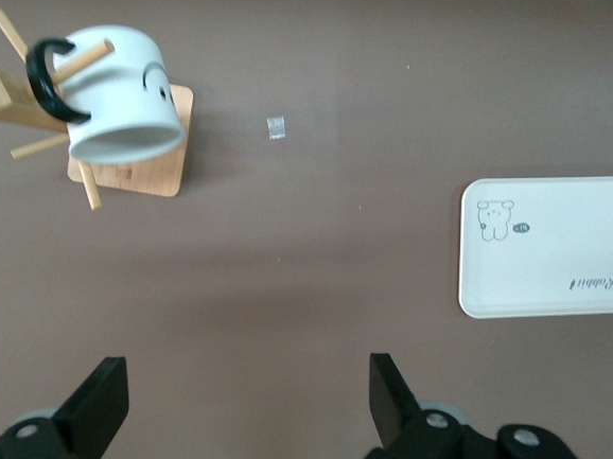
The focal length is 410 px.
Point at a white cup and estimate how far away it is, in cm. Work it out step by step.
Pixel: (130, 90)
Edge pixels: (106, 25), (130, 161)
Apparent size = √((130 − 106)² + (161 − 25)²) = 138 px
True size ≈ 11.5 cm
Depth = focal length × true size ÷ apparent size = 410 × 11.5 ÷ 138 = 34.2 cm
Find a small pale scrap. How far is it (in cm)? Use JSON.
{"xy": [277, 124], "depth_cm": 60.6}
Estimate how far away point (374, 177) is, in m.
0.621
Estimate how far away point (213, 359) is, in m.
0.633
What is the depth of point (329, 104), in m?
0.607
